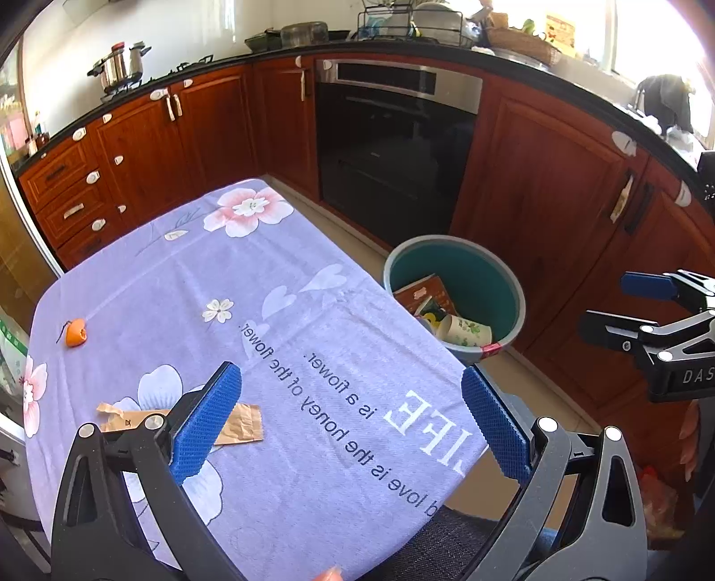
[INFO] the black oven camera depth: 70.2 cm.
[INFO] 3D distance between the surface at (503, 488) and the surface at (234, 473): 72.0 cm.
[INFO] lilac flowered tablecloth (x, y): (277, 286)
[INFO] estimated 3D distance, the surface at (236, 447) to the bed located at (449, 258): Not in view.
